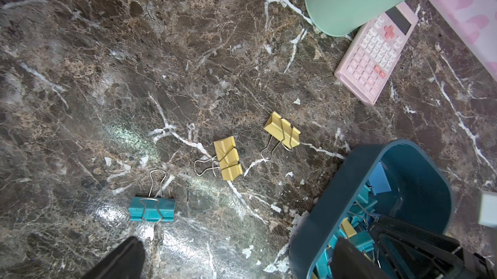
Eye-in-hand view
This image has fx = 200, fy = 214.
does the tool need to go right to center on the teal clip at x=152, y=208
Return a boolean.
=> False
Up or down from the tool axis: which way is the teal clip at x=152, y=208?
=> Down.
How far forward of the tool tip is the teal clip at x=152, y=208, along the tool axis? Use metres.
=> 0.105 m.
